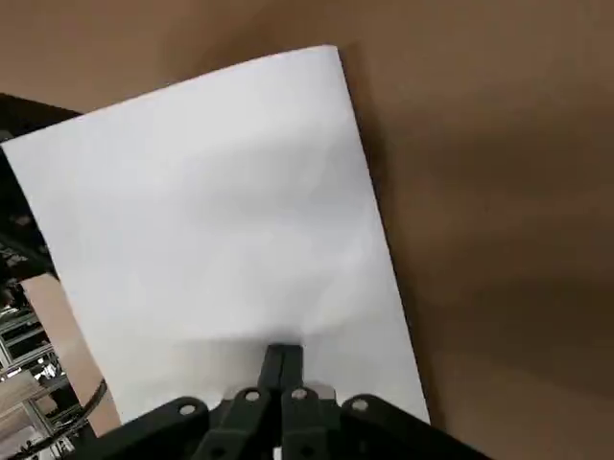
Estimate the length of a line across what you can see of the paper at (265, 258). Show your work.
Real size ≈ 13.2 cm
Endpoints: (73, 307), (382, 229)
Apparent size = √((382 − 73)² + (307 − 229)²) = 319 px
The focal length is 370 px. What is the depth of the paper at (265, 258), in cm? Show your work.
Depth = focal length × real size / apparent size = 370 × 13.2 / 319 = 15.3 cm
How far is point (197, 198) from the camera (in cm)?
13.8
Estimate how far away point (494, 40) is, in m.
0.114
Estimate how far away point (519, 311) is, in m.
0.136
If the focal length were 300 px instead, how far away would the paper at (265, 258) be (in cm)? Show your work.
Depth = focal length × real size / apparent size = 300 × 13.2 / 319 = 12.4 cm
